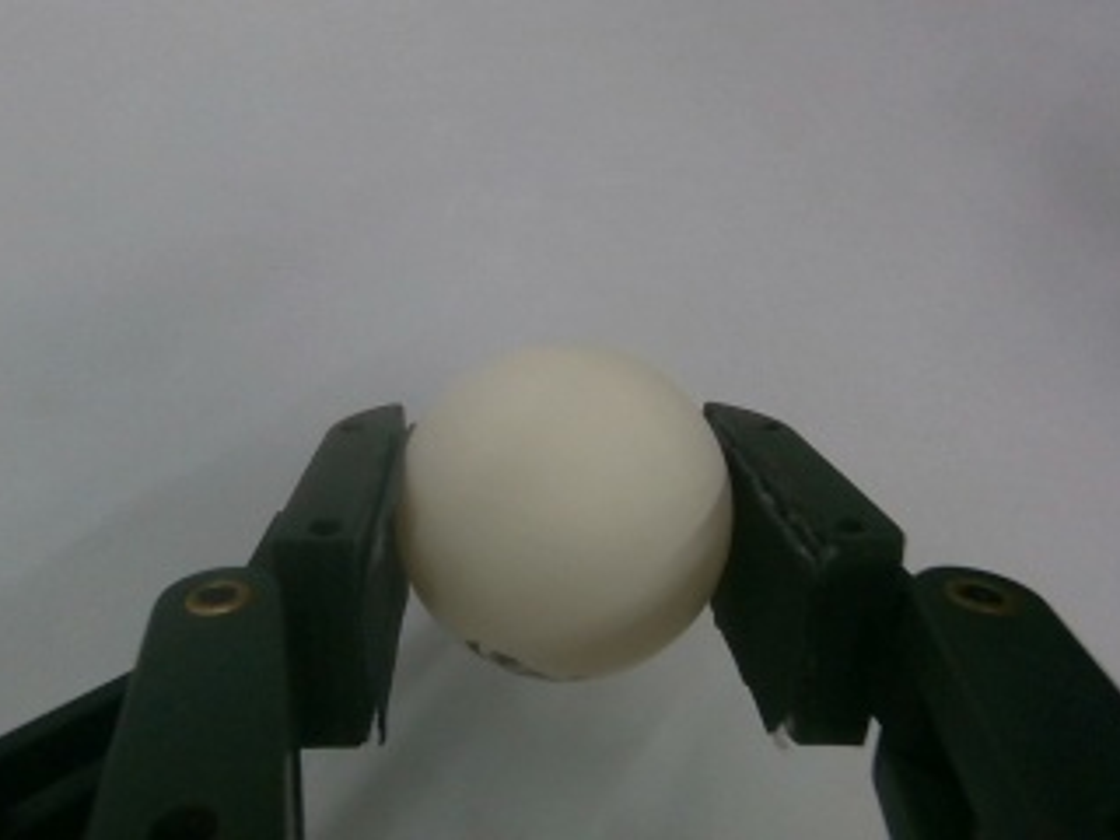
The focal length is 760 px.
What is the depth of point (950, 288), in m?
0.217
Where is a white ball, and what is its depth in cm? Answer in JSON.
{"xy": [565, 509], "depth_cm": 6.7}
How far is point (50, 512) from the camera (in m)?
0.133
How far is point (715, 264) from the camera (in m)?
0.202
